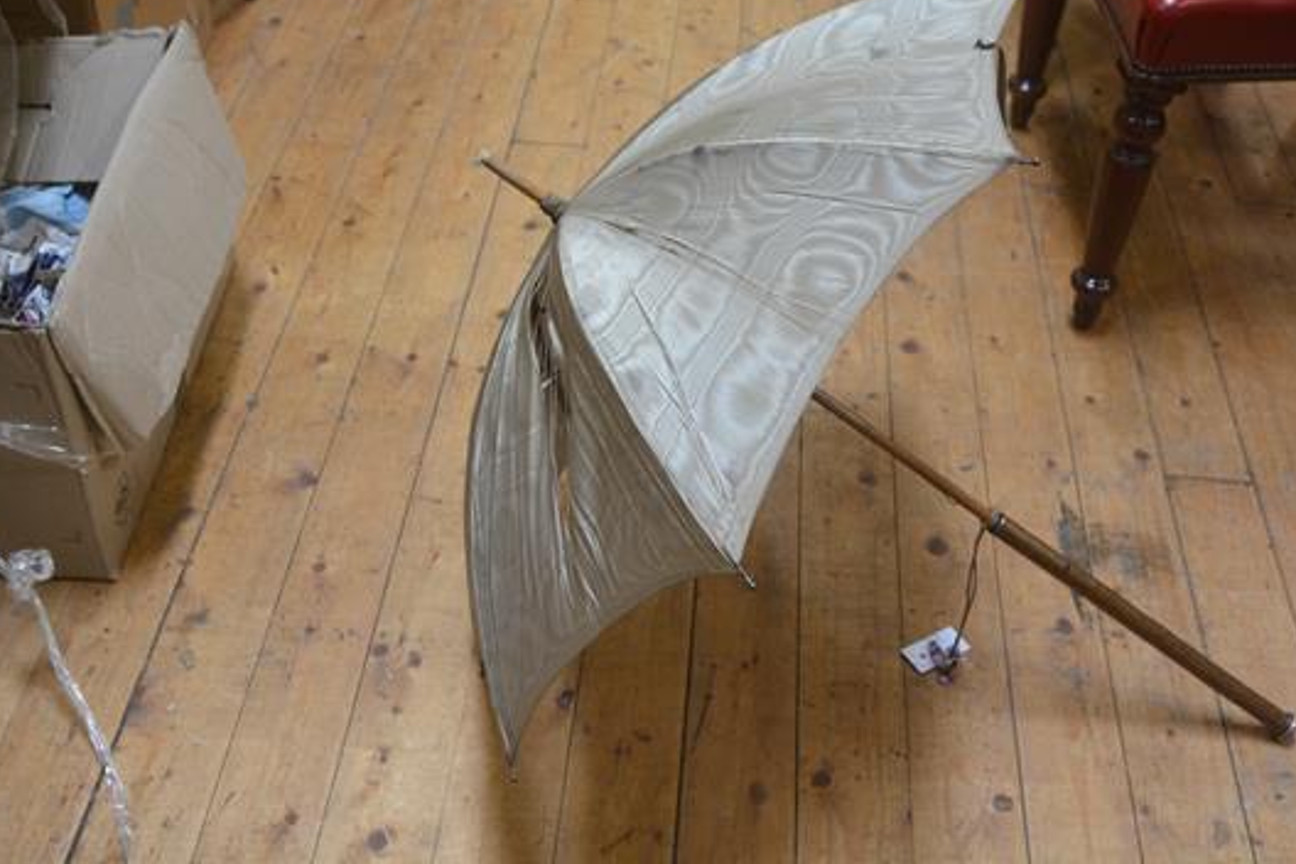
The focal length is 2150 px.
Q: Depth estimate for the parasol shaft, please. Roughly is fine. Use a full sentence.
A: From the viewpoint of this photo, the parasol shaft is 2.0 m away.
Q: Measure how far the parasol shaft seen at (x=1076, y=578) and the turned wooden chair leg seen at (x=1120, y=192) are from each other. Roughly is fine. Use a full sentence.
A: Taking depth into account, the parasol shaft seen at (x=1076, y=578) and the turned wooden chair leg seen at (x=1120, y=192) are 0.6 m apart.
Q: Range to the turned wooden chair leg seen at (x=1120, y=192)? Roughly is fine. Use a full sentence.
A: Looking through the camera, the turned wooden chair leg seen at (x=1120, y=192) is about 2.5 m away.
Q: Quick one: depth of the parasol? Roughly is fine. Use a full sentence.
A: Seen from the camera, the parasol lies at a depth of 1.7 m.
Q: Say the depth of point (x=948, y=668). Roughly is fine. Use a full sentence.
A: The depth of point (x=948, y=668) is 2.2 m.
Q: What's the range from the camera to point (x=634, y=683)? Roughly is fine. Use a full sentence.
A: Along the camera's viewing axis, point (x=634, y=683) is 2.2 m out.
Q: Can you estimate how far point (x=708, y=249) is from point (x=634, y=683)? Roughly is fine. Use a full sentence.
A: distance from point (x=634, y=683) to point (x=708, y=249) is roughly 0.6 m
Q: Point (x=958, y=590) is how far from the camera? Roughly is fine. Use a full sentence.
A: Point (x=958, y=590) sits 2.3 m from the camera.
